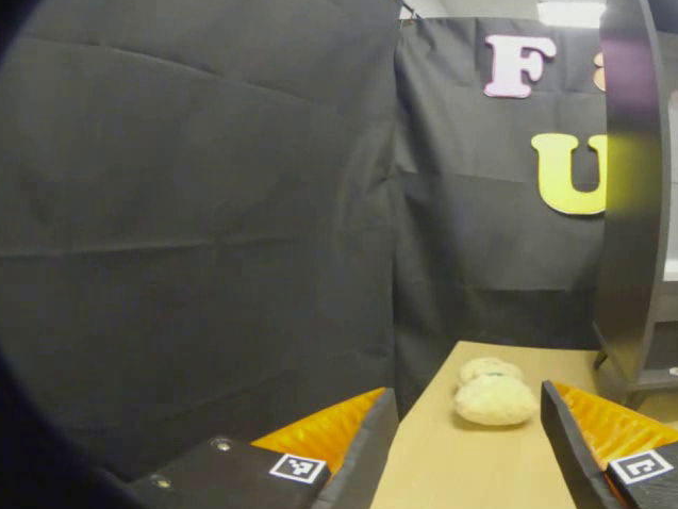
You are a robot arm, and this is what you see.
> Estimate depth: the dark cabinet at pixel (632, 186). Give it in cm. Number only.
41
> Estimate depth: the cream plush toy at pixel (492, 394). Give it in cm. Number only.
49
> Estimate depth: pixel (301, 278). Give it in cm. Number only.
87
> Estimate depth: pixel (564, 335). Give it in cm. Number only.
91
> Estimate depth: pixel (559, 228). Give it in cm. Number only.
91
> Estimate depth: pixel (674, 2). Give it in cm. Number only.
22
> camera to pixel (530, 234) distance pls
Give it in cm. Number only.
95
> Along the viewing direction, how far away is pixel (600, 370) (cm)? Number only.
59
